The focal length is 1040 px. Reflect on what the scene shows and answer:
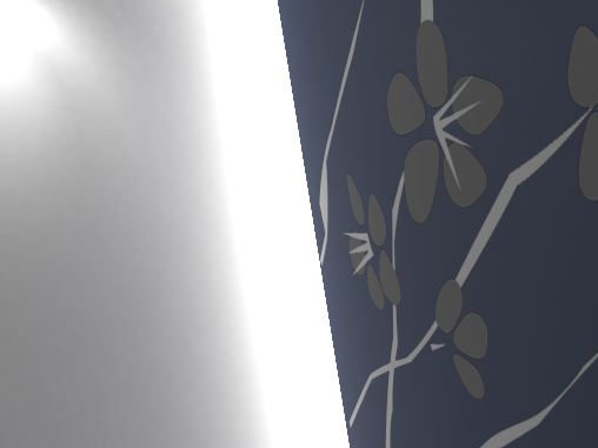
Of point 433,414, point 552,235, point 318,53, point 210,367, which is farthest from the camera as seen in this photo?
point 210,367

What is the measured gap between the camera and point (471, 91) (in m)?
3.34

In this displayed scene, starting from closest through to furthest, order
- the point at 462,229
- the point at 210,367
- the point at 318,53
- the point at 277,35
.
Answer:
the point at 462,229, the point at 318,53, the point at 210,367, the point at 277,35

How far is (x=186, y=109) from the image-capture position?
4968 millimetres

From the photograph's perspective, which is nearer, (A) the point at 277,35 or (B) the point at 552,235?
(B) the point at 552,235

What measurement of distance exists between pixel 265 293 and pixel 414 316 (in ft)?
3.96

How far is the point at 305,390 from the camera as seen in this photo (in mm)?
4918

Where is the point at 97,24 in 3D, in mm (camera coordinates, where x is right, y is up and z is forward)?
(-958, 951, 4899)

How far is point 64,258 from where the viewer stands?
15.3ft

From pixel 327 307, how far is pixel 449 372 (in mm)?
1093

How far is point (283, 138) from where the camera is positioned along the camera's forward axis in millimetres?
5107

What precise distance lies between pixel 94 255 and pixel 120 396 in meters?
0.65

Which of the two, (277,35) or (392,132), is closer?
(392,132)

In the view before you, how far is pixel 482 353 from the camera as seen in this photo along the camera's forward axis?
3452 millimetres

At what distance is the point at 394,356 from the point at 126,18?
211 centimetres

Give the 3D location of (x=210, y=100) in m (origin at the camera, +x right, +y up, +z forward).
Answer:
(-0.43, 0.60, 5.02)

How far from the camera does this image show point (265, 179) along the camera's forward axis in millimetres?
5040

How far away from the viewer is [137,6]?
196 inches

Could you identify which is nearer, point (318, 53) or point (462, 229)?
point (462, 229)

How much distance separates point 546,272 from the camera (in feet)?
10.0

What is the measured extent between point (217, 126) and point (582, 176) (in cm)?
245

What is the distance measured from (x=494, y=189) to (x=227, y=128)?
2.02 meters

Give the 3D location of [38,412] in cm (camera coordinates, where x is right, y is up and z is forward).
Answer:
(-115, -83, 450)
